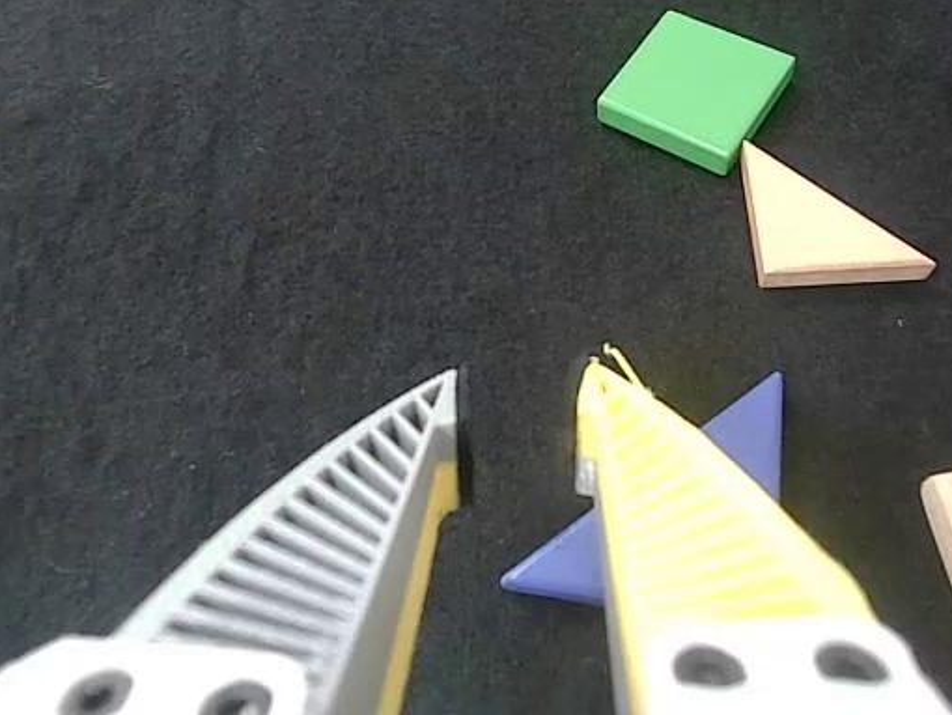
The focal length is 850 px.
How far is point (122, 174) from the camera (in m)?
0.217
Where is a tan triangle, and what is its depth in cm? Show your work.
Pixel: (824, 234)
Opposite edges: (787, 286), (841, 202)
Size in pixels = √((841 - 787)² + (286 - 202)²) = 100 px
Actual size ≈ 2.2 cm
Distance = focal length × actual size / size in pixels = 850 × 2.2 / 100 = 18.7 cm
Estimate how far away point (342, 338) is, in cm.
18.7
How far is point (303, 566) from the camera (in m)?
0.085
